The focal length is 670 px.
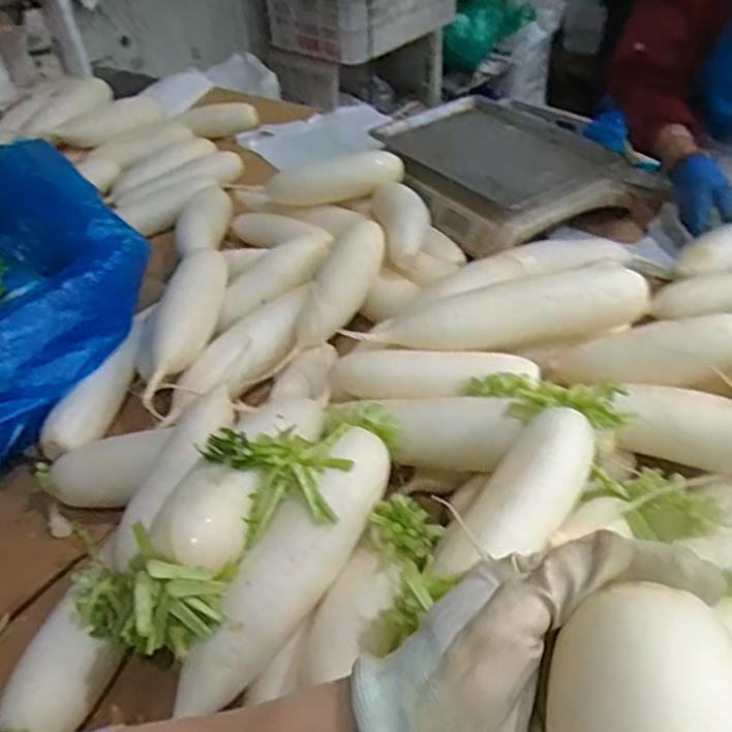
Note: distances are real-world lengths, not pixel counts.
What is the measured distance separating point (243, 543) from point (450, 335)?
291 mm

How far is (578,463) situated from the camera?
532 mm

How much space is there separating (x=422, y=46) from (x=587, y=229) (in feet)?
5.82

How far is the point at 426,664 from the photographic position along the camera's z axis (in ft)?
0.89

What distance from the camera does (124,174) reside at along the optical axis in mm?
1283

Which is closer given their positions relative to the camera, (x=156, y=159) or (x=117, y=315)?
(x=117, y=315)

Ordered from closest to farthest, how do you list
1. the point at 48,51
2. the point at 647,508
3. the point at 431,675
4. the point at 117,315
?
the point at 431,675, the point at 647,508, the point at 117,315, the point at 48,51

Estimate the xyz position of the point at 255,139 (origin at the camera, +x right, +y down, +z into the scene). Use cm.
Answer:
(-22.9, -47.2, 139.1)

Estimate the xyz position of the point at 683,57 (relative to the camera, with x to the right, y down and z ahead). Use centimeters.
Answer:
(49.0, -47.5, 103.0)

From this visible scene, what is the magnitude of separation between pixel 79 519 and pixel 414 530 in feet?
1.26

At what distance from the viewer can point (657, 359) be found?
65.8 centimetres

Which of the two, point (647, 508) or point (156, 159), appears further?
point (156, 159)

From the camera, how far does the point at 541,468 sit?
1.701 ft

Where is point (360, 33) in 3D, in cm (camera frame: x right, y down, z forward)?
(-1.8, -105.3, 211.8)

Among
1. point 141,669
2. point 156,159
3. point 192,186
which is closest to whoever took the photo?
point 141,669

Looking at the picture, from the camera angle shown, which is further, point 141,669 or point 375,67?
point 375,67

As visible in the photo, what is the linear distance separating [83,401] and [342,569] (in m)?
0.42

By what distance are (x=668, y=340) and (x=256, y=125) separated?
103.2 centimetres

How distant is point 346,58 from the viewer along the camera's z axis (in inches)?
86.30

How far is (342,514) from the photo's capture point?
540mm

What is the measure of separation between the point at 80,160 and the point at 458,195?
0.77 metres

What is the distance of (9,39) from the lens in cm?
163.8

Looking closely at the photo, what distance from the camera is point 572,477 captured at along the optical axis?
0.53m
